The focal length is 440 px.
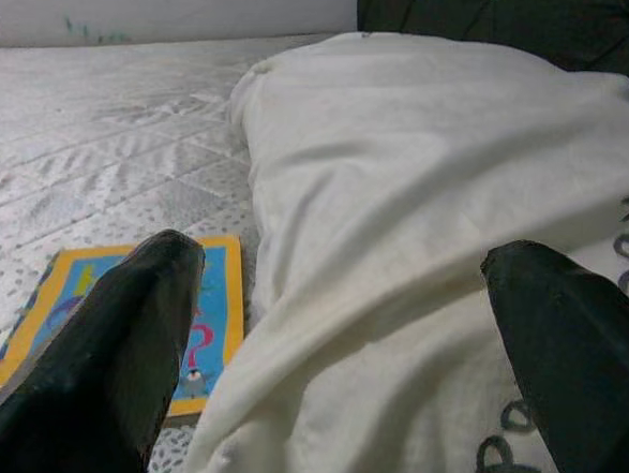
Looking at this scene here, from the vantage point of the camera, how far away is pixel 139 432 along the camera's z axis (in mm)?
69

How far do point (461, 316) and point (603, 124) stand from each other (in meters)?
0.153

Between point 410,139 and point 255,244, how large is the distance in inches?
8.98

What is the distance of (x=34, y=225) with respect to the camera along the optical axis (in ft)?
1.514

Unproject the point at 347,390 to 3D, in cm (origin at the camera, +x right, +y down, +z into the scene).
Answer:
(1.4, 6.4, 18.1)

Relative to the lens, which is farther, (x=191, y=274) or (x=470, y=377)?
(x=470, y=377)

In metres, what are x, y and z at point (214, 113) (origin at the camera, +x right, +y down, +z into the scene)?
(-0.177, -0.218, 0.771)

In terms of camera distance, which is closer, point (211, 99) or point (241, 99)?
point (241, 99)

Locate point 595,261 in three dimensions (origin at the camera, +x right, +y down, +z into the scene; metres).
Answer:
(0.119, 0.010, 0.186)

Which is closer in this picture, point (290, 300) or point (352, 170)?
point (290, 300)

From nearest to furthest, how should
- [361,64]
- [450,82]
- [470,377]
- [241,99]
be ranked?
[470,377]
[450,82]
[361,64]
[241,99]

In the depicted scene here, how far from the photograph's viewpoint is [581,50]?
1.879ft

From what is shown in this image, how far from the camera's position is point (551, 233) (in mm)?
190

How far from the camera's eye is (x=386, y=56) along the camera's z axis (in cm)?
38.1

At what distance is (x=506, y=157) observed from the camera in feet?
0.742

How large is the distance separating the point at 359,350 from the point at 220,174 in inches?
16.94

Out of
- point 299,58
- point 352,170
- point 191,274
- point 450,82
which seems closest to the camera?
point 191,274

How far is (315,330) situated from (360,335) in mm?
20

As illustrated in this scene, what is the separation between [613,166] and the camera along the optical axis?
21.4 centimetres

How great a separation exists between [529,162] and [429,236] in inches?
2.83

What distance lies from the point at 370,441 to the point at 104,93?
90.4cm

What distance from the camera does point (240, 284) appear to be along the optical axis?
0.378 metres

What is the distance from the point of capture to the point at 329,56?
42.3cm
